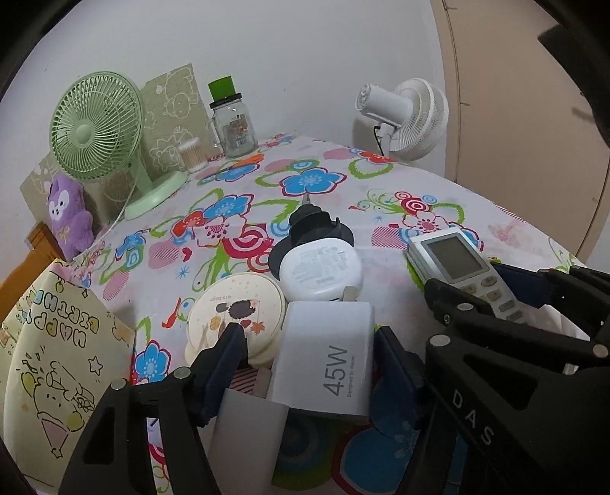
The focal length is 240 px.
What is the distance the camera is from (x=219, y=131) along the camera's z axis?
41.6 cm

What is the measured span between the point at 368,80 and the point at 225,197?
70.5 cm

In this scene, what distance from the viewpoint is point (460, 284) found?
113 millimetres

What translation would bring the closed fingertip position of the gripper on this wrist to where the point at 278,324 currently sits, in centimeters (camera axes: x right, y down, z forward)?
(-1.7, -0.1, 0.4)

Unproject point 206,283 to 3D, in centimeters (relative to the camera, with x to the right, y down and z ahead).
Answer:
(-8.5, 1.5, 18.4)

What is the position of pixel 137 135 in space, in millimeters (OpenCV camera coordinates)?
(-293, -225, 277)

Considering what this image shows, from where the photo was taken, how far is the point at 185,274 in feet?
0.655

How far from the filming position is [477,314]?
72 mm

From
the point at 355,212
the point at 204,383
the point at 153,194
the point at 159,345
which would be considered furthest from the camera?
the point at 153,194

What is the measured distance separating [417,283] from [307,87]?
0.678 metres

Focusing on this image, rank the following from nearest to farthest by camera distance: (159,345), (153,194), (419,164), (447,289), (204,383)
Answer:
(204,383), (447,289), (159,345), (153,194), (419,164)

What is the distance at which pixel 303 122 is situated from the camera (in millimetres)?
610

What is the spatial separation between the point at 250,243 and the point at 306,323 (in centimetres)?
11.8

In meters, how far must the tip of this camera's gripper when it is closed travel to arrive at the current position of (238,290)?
0.058

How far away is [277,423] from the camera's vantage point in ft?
0.228

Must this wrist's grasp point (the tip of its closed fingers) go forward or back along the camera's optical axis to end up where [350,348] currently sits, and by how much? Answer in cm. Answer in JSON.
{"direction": "back", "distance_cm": 3.4}

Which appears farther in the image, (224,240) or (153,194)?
(153,194)

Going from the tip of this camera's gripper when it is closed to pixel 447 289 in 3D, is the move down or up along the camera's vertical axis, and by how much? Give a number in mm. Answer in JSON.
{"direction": "up", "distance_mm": 23}

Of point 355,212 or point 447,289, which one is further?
point 355,212

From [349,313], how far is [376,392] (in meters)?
0.044

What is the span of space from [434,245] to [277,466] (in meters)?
0.158

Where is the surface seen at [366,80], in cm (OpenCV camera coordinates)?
(20.3, -64.0, 60.3)

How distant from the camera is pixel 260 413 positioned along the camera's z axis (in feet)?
0.235

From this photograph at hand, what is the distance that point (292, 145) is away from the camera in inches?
16.67

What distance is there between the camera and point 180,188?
403 mm

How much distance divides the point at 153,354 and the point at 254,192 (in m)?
0.226
